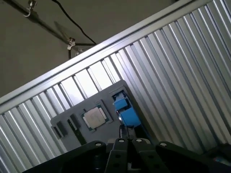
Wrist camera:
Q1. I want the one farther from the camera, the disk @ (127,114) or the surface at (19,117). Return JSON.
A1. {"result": "surface at (19,117)"}

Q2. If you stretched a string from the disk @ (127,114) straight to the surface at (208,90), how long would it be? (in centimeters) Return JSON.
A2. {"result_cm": 27.1}

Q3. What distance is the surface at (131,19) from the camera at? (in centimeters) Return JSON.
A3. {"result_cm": 108.8}

